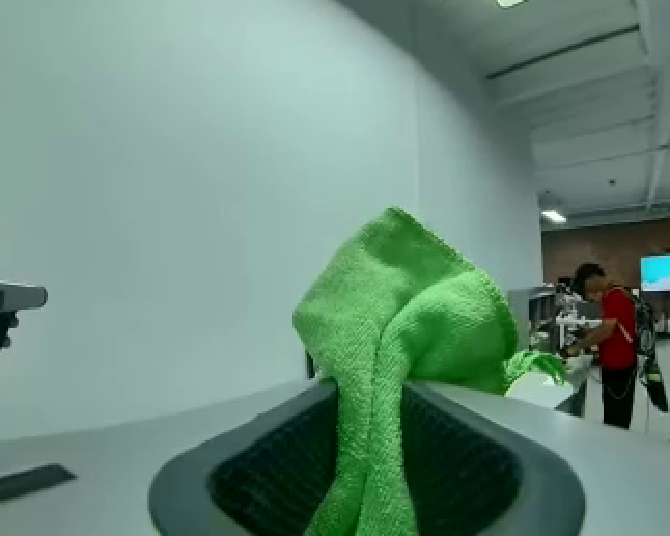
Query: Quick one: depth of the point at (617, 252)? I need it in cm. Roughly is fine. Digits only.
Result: 352
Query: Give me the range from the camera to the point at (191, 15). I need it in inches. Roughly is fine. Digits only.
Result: 26
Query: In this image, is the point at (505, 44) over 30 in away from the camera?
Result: yep
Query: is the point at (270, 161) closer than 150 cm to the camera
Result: yep
